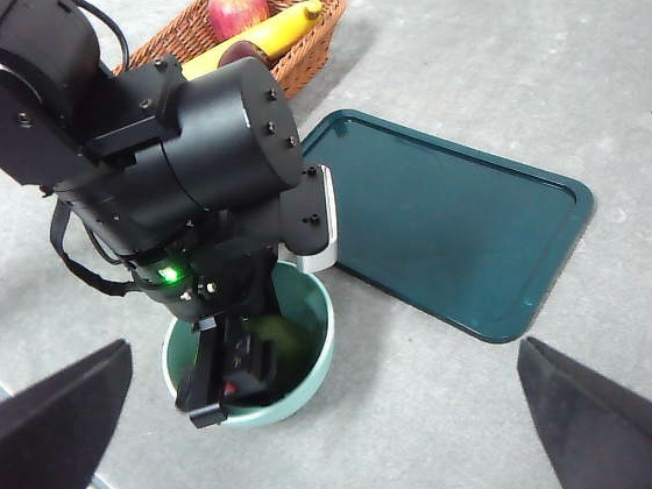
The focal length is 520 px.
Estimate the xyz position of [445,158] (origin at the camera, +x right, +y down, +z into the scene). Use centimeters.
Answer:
(11.0, -7.9, 48.1)

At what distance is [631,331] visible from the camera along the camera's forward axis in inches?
14.19

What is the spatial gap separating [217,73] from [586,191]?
320mm

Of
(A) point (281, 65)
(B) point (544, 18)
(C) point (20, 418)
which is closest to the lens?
(C) point (20, 418)

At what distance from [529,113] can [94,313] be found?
43.6cm

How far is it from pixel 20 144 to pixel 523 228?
35.1 cm

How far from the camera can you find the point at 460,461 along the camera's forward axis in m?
0.34

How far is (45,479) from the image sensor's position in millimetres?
93

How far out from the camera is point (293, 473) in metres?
0.35

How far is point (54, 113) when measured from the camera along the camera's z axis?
0.683 ft

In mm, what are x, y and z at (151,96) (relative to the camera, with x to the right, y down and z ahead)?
(-75, -64, 225)

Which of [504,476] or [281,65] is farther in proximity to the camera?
[281,65]

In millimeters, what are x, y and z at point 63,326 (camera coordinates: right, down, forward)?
(-228, 71, 461)

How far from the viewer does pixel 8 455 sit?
0.273 feet

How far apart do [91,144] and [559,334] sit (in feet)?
1.04

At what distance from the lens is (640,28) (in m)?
0.53

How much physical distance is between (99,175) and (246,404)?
0.17 meters

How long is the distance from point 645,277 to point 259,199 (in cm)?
29.3

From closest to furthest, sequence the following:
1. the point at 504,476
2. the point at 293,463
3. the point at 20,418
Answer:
1. the point at 20,418
2. the point at 504,476
3. the point at 293,463

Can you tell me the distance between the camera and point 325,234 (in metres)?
0.28

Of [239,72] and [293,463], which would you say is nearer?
[239,72]

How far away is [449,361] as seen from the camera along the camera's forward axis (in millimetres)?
373

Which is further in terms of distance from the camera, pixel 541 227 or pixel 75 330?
pixel 75 330
